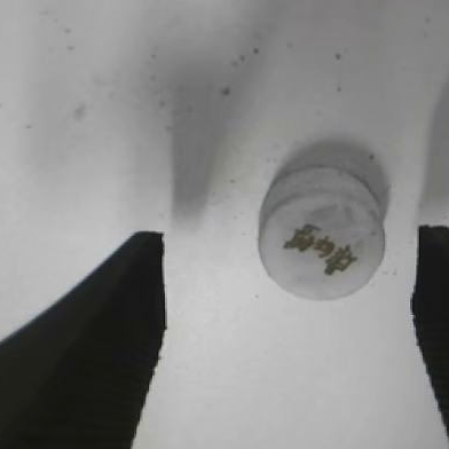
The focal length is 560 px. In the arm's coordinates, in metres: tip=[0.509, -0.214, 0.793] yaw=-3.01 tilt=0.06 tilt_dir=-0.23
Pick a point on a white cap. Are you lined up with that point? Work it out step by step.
White cap: pixel (322, 231)
Spot straight below the gripper: (294, 251)
Error right in the image ≈ 0.007 m
Error up in the image ≈ 0.005 m
Image right, in the arm's axes = (cos(yaw), sin(yaw)) = (cos(-3.01), sin(-3.01)) = (-0.991, -0.131)
Image up, in the arm's axes = (-sin(yaw), cos(yaw)) = (0.131, -0.991)
Move = error right × image right + error up × image up = 0.007 × (-0.991, -0.131) + 0.005 × (0.131, -0.991) = (-0.006, -0.006) m
Goal = tip + move = (0.509, -0.214) + (-0.006, -0.006) = (0.503, -0.220) m
Distance to move = √((-0.006)² + (-0.006)²) = 0.008 m
Lined up (within 0.02 m)? 0.008 < 0.02, so yes
